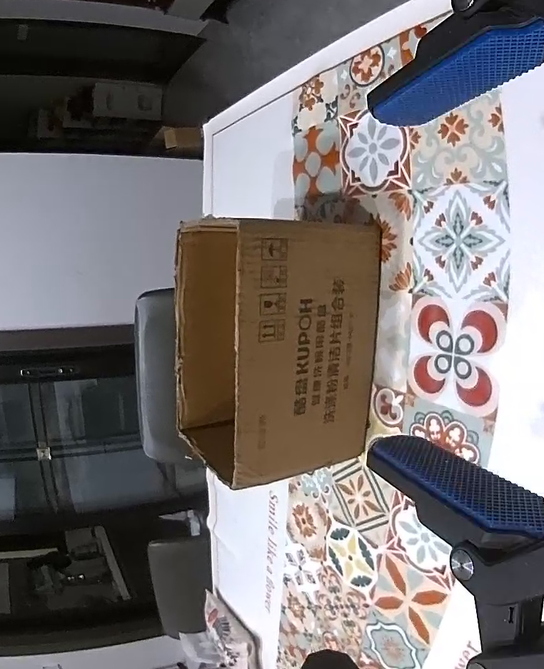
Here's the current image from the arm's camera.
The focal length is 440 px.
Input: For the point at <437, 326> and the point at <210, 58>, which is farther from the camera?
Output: The point at <210, 58>.
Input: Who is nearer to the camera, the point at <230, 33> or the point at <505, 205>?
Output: The point at <505, 205>.
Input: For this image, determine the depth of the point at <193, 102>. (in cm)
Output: 264 centimeters.
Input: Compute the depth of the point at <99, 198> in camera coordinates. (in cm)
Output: 136 centimeters.
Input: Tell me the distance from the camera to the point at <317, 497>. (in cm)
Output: 53 centimeters.
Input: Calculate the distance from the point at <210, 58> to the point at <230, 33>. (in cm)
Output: 29 centimeters.
